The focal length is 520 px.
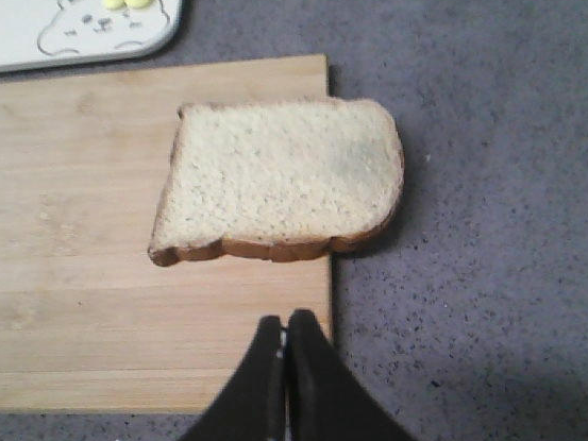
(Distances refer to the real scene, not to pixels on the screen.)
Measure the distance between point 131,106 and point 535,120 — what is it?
26.6 cm

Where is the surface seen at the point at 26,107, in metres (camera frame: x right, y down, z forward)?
(-0.194, -0.082, 0.376)

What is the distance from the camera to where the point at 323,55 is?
1.186ft

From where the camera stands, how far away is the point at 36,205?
331mm

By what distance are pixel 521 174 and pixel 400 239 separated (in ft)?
0.271

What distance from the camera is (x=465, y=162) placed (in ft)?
1.057

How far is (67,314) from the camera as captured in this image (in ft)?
0.952

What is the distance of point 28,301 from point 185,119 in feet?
0.462

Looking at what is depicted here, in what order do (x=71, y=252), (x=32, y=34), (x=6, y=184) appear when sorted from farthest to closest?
1. (x=32, y=34)
2. (x=6, y=184)
3. (x=71, y=252)

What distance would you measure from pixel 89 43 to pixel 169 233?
0.227 m

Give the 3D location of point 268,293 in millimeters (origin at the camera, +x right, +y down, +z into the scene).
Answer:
(-14, 39, 280)

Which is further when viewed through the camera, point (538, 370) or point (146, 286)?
point (146, 286)

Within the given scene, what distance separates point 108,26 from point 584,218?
1.242 feet

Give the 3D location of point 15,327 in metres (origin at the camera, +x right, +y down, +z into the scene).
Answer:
(-0.154, 0.059, 0.290)

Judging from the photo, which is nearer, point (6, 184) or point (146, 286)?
point (146, 286)

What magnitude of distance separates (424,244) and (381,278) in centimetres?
3.2

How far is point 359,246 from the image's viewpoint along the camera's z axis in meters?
0.280

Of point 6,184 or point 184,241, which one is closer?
point 184,241

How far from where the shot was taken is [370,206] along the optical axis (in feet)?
0.917

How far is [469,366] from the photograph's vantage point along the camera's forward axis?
10.37 inches

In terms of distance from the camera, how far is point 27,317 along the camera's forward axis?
0.293m

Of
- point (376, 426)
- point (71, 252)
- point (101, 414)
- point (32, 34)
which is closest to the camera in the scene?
point (376, 426)

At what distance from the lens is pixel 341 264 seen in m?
0.300
